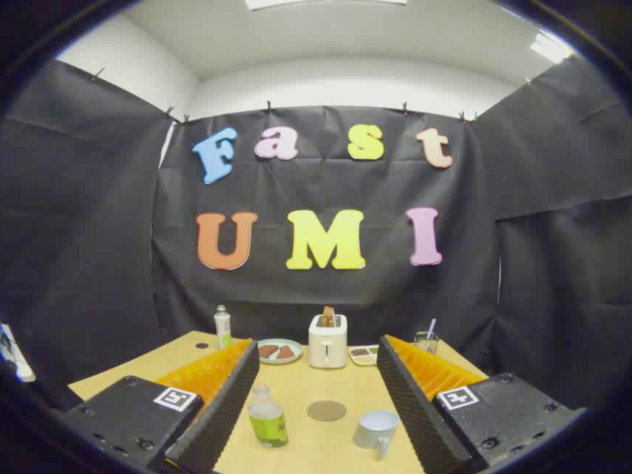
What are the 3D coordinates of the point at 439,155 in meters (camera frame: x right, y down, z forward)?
(0.663, -0.507, 1.072)

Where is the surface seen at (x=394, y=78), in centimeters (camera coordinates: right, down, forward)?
(56.7, -132.7, 125.4)

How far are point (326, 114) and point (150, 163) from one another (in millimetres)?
1069

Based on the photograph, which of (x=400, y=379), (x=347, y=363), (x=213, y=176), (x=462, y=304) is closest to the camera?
(x=400, y=379)

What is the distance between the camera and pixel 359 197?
1.090 metres

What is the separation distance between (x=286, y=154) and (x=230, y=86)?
3.426 ft

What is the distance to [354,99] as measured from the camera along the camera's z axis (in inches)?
48.79

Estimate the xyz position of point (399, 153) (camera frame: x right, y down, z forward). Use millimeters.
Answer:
(436, -505, 1112)

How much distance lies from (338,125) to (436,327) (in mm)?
1299

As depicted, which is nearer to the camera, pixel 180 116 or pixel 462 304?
pixel 462 304

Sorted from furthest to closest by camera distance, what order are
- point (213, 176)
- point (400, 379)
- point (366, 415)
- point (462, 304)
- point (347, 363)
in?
point (213, 176) → point (462, 304) → point (347, 363) → point (366, 415) → point (400, 379)

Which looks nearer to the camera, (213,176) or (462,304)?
(462,304)

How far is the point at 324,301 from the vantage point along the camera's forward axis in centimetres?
99.2

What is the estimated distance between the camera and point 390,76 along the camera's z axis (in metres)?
1.262

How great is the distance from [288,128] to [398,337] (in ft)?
4.455

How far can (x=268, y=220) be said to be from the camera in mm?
1094

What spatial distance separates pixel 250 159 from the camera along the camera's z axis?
117.6 centimetres

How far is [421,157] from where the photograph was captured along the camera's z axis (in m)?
1.087

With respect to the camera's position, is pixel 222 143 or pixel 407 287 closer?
pixel 407 287

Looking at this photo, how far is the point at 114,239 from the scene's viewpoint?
80.7cm

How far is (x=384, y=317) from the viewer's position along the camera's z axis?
3.147 ft

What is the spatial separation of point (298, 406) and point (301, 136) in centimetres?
133.8

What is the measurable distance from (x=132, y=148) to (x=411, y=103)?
169.7 centimetres
